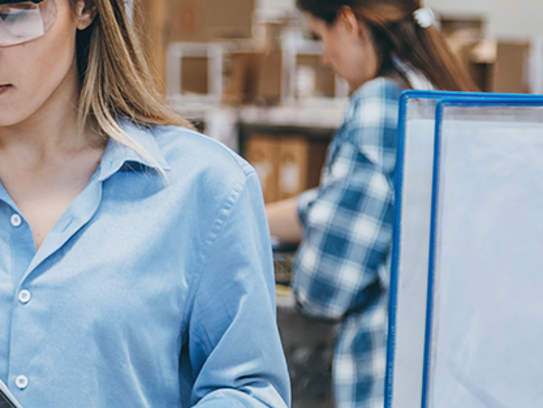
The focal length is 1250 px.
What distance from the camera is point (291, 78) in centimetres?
528

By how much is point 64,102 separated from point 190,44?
15.7 ft

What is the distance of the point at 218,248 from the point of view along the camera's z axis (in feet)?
4.16

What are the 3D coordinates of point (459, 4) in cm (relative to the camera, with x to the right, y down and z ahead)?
(95, -102, 649)

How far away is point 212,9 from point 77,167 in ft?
16.1

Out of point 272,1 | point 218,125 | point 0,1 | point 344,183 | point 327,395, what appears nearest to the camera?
point 0,1

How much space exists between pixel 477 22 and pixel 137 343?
452cm

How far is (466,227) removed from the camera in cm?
131

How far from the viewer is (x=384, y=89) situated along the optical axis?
2363 millimetres

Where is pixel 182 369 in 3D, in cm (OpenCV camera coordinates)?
(-10, 18, 134)

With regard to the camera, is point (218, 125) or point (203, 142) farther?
point (218, 125)

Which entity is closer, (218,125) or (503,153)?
(503,153)

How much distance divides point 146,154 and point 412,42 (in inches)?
51.7

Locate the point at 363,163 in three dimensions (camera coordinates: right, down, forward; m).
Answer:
(0.17, -0.07, 2.35)

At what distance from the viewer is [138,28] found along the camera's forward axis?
1.49 meters

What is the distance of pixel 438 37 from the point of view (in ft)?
8.33

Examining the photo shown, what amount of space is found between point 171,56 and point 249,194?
4915 mm

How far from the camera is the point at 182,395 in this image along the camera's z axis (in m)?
1.34

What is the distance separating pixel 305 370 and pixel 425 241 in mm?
1504

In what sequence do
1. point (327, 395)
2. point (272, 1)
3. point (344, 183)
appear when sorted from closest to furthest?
point (344, 183) → point (327, 395) → point (272, 1)

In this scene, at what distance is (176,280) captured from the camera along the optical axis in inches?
49.5

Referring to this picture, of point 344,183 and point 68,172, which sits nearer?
point 68,172

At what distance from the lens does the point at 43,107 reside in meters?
1.33
